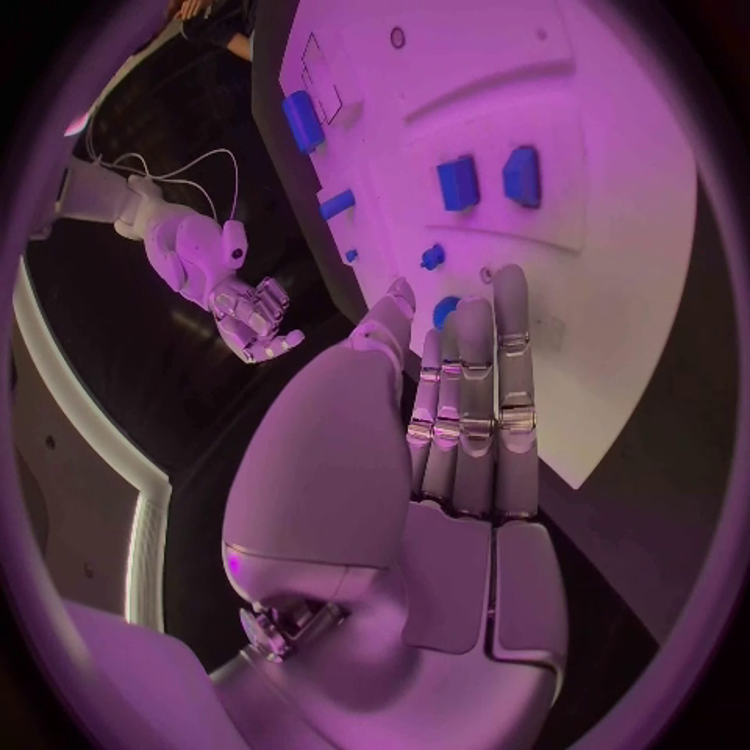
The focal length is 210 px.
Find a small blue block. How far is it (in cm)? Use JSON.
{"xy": [460, 186], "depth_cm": 8.7}
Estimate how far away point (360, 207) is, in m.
0.206
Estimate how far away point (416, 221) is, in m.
0.158
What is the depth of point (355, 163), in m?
0.174
